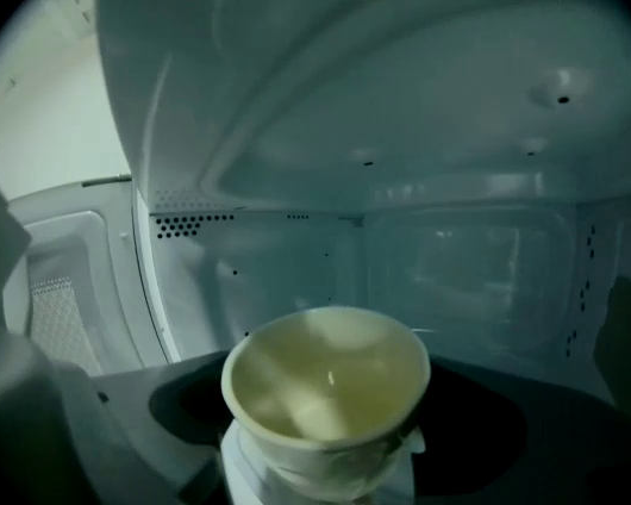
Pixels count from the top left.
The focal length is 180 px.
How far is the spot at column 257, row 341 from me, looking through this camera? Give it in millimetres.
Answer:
95 mm
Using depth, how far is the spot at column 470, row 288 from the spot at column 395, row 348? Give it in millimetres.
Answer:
160 mm
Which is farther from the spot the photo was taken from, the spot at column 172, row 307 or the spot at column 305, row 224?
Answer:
The spot at column 305, row 224
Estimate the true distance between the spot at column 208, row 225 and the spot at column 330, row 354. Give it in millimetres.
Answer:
126 mm
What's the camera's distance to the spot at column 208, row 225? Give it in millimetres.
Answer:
125 mm
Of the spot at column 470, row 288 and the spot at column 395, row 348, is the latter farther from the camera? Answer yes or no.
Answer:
No
